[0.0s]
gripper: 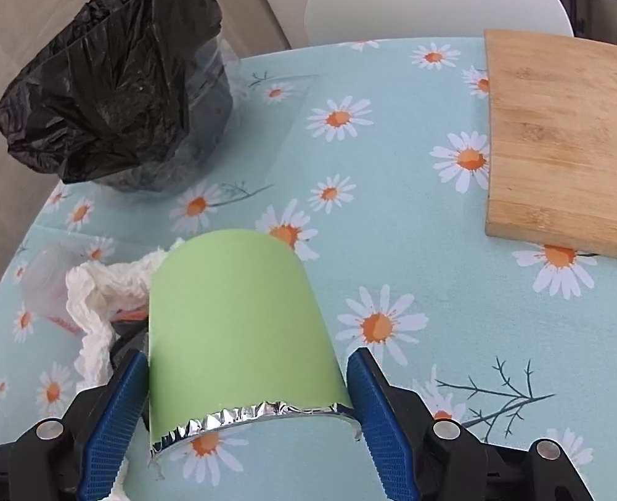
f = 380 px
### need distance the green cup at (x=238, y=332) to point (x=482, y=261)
0.179 m

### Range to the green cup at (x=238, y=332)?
0.105 m

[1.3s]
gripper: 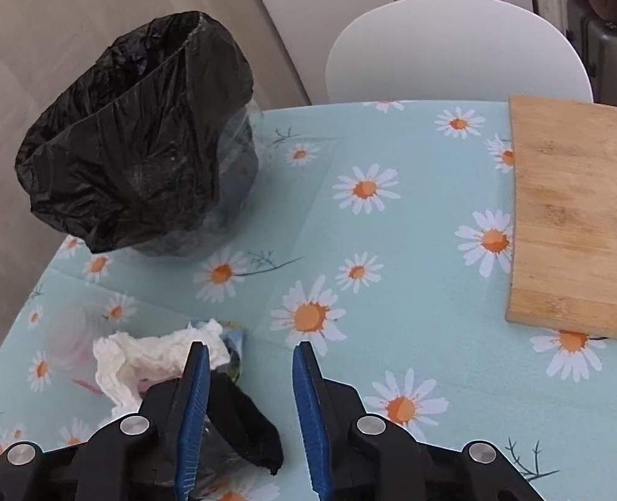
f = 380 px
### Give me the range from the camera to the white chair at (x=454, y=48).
0.438 m

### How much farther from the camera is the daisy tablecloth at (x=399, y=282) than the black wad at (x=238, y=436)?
0.081 m

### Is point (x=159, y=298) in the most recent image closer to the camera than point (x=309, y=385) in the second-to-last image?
No

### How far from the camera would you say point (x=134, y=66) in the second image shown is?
0.381 m

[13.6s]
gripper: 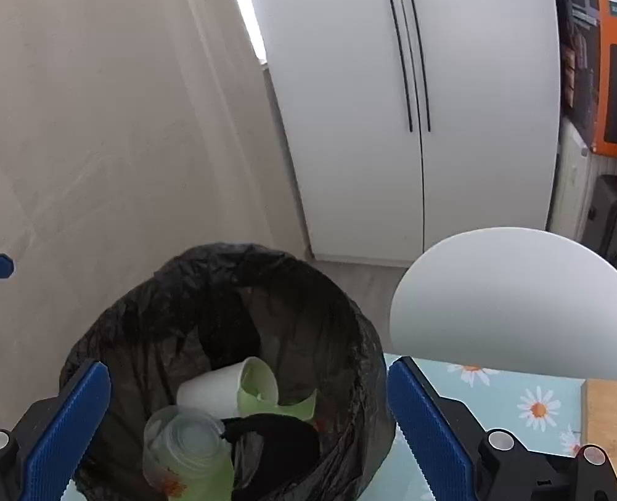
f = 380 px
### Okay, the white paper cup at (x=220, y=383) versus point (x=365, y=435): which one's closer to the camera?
Point (x=365, y=435)

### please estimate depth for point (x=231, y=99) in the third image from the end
0.368 m

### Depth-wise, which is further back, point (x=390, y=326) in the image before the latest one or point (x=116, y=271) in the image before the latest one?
Point (x=116, y=271) in the image before the latest one

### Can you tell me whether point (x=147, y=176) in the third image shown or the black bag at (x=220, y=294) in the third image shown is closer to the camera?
The black bag at (x=220, y=294) in the third image shown

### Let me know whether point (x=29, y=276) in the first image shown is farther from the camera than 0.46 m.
No

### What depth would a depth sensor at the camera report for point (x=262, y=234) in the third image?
1.248 m

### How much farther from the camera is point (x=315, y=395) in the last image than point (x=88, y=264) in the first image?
0.107 m

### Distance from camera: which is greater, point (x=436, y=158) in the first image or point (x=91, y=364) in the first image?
Point (x=436, y=158) in the first image

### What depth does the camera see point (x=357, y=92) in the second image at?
0.533 m

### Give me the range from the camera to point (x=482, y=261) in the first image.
0.225 m

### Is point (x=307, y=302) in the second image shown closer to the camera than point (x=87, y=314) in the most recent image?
Yes

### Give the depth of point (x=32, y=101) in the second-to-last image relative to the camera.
0.579 m

